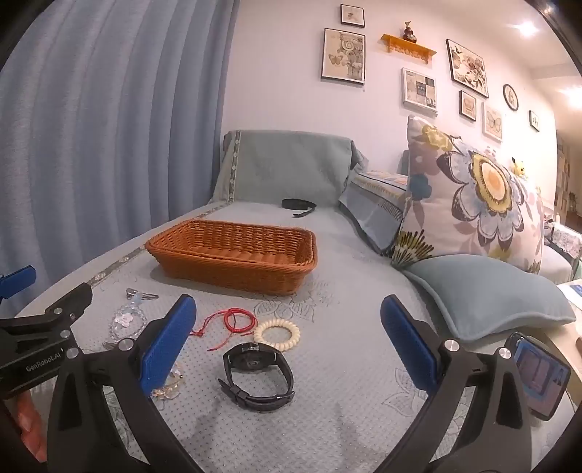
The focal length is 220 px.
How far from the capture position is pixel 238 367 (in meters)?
0.19

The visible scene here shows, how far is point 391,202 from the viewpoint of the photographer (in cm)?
63.4

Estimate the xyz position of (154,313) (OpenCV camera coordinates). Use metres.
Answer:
(-0.192, 0.108, 0.260)

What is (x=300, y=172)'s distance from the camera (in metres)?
1.25

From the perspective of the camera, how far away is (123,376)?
0.04m

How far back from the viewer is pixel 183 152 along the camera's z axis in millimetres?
904

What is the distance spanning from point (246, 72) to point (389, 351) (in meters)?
1.69

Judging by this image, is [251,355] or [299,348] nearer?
[251,355]

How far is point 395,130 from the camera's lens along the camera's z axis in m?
1.31

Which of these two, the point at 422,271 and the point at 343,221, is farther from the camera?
the point at 343,221

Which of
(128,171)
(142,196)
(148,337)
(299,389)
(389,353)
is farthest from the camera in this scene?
(142,196)

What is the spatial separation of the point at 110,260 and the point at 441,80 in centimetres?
219.1

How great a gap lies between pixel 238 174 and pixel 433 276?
3.805 ft

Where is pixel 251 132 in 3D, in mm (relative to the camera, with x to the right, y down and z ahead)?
(-237, -636, 1258)

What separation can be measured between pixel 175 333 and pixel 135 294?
0.28 meters

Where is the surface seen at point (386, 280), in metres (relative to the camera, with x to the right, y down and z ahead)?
(0.199, 0.092, 0.431)

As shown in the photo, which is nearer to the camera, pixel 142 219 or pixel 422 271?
pixel 422 271

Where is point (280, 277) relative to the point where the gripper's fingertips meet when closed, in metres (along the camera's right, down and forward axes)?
(-0.015, 0.022, 0.184)

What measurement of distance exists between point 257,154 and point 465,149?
1100mm

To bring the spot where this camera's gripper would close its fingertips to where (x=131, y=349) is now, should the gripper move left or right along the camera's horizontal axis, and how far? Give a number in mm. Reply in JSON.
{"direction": "left", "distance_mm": 58}

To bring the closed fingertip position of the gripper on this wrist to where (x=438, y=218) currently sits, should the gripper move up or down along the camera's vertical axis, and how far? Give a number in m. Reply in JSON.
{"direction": "up", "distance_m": 0.077}

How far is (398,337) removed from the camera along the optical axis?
83 millimetres

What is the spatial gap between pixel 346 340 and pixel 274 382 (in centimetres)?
11.0

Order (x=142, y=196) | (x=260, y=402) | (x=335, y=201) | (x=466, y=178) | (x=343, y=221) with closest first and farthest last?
(x=260, y=402)
(x=466, y=178)
(x=142, y=196)
(x=343, y=221)
(x=335, y=201)

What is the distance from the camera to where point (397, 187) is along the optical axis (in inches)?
25.81

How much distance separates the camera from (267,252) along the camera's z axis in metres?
0.47

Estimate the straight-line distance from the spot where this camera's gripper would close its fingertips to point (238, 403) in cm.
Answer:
13.0
